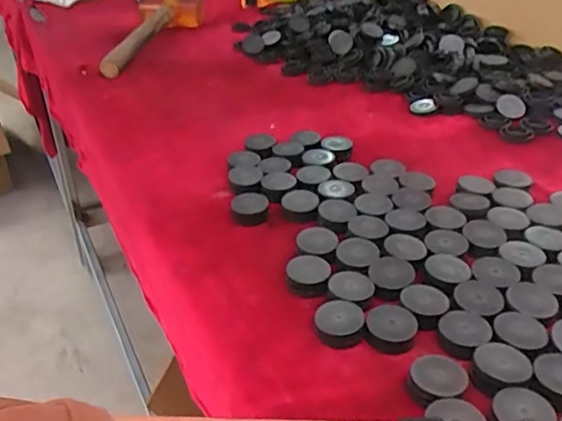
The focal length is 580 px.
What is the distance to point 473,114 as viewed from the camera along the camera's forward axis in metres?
0.692

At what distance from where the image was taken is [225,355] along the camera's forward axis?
0.392 meters

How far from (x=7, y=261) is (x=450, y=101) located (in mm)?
1513

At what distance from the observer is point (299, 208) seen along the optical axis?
0.517 metres

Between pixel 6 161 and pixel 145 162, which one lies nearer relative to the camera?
pixel 145 162

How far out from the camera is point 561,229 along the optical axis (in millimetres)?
484

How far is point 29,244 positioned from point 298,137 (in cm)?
137.6

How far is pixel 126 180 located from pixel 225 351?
0.292 meters

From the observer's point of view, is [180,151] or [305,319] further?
[180,151]

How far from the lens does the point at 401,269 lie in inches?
17.29

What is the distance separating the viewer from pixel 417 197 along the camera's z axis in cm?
52.3

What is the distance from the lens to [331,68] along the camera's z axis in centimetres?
83.0

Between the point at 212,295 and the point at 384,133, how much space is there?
313 millimetres

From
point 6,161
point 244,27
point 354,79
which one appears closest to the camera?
point 354,79

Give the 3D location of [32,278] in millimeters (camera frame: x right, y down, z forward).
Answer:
(-753, 208, 1733)

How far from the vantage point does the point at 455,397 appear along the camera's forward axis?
34.1 centimetres

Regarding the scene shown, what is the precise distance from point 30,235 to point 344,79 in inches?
51.08

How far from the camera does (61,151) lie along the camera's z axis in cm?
152.5

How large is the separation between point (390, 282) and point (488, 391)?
0.104 m

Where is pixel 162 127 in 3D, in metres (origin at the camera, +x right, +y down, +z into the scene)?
(-0.130, -0.091, 0.632)

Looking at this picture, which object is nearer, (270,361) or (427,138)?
(270,361)

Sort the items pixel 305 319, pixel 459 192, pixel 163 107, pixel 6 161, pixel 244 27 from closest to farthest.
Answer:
pixel 305 319
pixel 459 192
pixel 163 107
pixel 244 27
pixel 6 161

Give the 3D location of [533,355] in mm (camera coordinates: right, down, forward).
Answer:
(156, 90, 369)
